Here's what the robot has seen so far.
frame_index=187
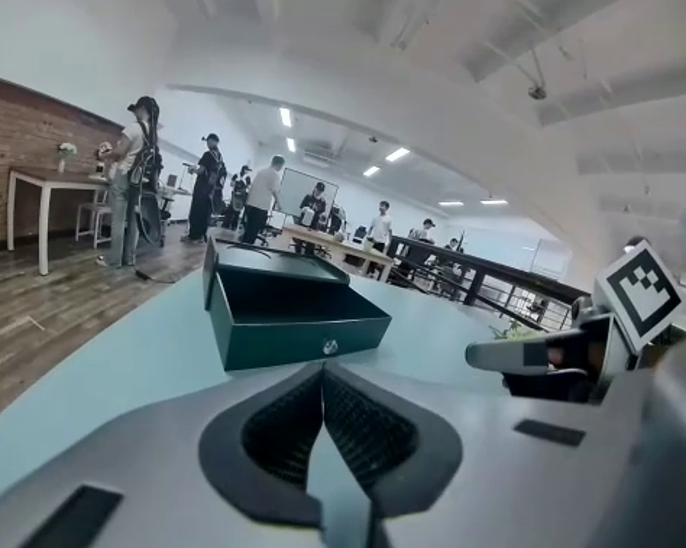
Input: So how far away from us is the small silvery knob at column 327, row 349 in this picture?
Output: Looks like 0.25 metres.
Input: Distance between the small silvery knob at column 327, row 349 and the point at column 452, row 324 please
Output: 0.50 metres or so.
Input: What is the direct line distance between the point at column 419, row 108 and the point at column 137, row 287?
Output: 3.57 metres
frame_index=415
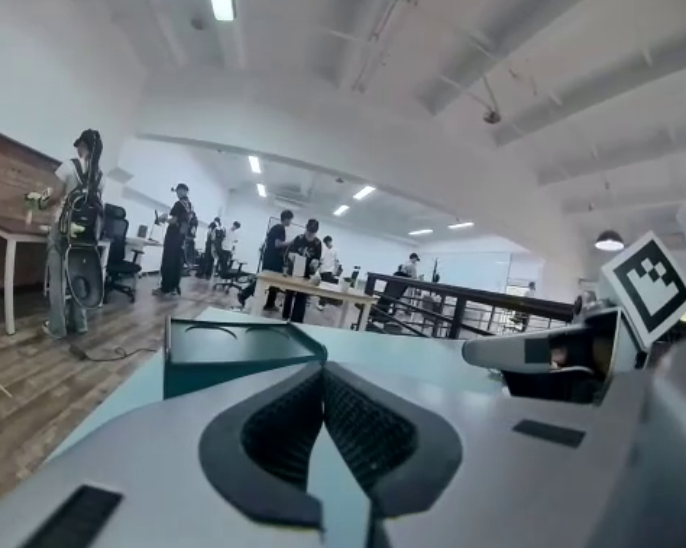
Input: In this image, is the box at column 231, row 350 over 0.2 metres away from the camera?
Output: Yep
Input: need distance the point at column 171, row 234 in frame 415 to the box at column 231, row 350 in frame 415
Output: roughly 3.30 metres
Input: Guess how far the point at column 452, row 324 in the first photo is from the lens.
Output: 0.61 metres.
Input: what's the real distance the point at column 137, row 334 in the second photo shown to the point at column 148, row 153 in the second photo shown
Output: Around 2.75 metres, point to point.
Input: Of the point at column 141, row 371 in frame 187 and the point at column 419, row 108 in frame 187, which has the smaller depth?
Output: the point at column 141, row 371 in frame 187
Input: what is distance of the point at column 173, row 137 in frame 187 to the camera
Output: Somewhere near 2.45 metres.
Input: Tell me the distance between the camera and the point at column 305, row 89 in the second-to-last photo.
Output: Maybe 2.02 metres.
